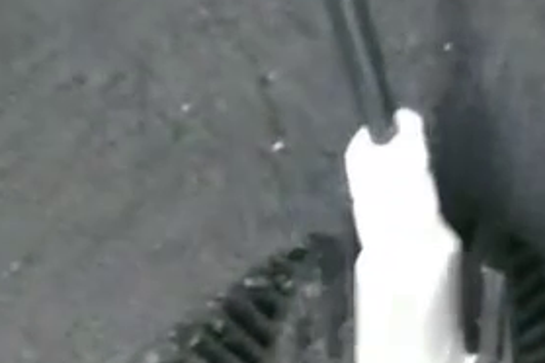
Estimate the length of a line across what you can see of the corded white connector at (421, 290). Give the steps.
Actual size ≈ 1.4 cm
Endpoints: (357, 290), (460, 291)
Size in the image = √((460 - 357)² + (291 - 290)²) = 103 px
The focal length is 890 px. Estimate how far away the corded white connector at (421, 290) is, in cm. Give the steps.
Distance from the camera = focal length × actual size / size in the image = 890 × 1.4 / 103 = 12.1 cm
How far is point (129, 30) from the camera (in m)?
0.11
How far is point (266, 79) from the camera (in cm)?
11.4
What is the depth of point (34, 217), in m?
0.13
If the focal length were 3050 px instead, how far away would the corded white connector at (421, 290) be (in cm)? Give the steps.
Distance from the camera = focal length × actual size / size in the image = 3050 × 1.4 / 103 = 41.5 cm
